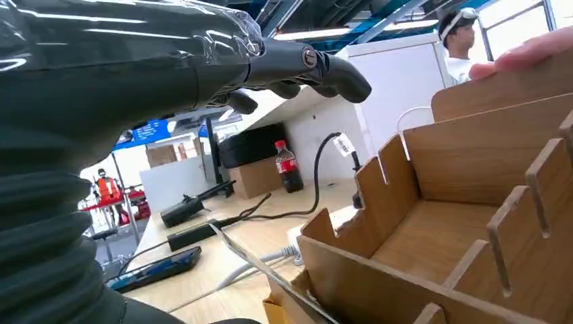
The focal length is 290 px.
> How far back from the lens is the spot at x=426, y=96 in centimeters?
48.1cm
